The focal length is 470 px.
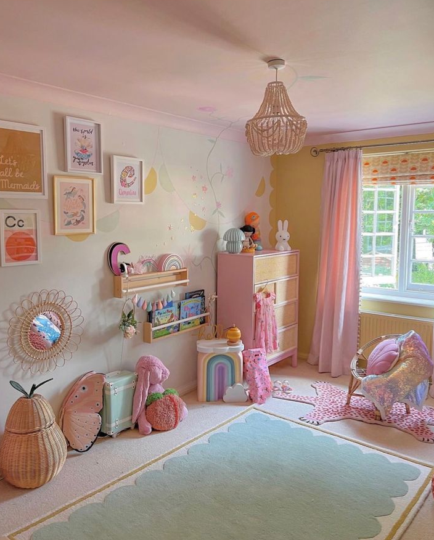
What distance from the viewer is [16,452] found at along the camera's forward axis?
247 cm

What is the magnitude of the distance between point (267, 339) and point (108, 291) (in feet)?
4.86

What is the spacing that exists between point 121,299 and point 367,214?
2.29m

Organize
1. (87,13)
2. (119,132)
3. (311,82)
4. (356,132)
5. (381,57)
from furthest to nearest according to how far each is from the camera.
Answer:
(356,132), (119,132), (311,82), (381,57), (87,13)

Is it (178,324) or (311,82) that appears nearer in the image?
(311,82)

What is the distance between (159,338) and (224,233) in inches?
43.4

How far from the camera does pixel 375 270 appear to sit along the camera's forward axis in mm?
4032

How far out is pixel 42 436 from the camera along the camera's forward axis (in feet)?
8.32

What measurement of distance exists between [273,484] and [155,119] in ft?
8.30

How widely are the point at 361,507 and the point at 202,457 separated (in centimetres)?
95

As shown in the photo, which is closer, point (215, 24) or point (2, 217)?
point (215, 24)

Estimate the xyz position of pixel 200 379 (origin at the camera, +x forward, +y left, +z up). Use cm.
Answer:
(370, 13, -87)

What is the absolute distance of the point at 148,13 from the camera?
1.64 metres

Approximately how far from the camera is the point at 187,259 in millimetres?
3807

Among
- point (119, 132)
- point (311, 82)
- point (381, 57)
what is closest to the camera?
point (381, 57)

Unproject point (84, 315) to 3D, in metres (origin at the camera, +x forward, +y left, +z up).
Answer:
(3.10, 0.88, -0.30)

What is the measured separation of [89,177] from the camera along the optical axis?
9.99 feet

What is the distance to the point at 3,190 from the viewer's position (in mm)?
2596

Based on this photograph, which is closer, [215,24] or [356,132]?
[215,24]

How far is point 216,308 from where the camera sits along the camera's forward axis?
13.6 ft

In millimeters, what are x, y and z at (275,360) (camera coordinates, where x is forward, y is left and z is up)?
(4209, -530, -819)

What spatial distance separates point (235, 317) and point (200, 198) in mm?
1048

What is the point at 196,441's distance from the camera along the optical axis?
3.05m
